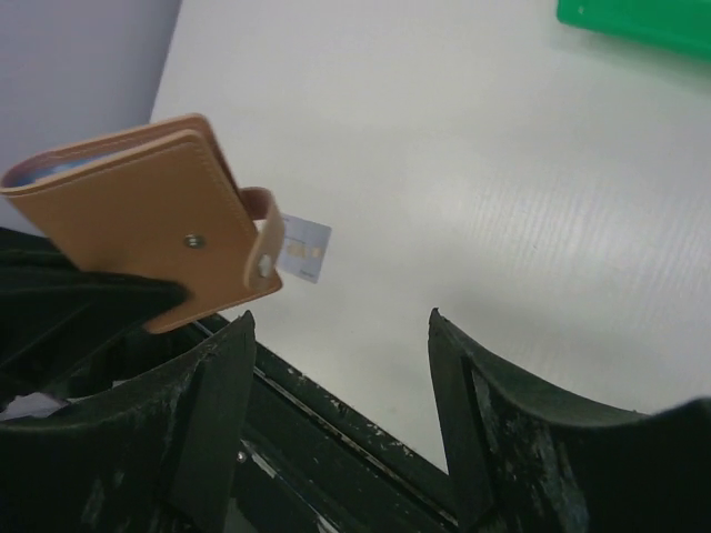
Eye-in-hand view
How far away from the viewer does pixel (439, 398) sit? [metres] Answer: 0.130 m.
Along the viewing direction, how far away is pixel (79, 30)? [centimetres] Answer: 61.3 cm.
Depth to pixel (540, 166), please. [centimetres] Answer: 28.5 cm.
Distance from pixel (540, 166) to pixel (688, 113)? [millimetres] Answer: 80 mm.
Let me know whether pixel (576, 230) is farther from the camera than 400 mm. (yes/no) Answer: No.
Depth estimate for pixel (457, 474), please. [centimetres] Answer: 10.9 cm.
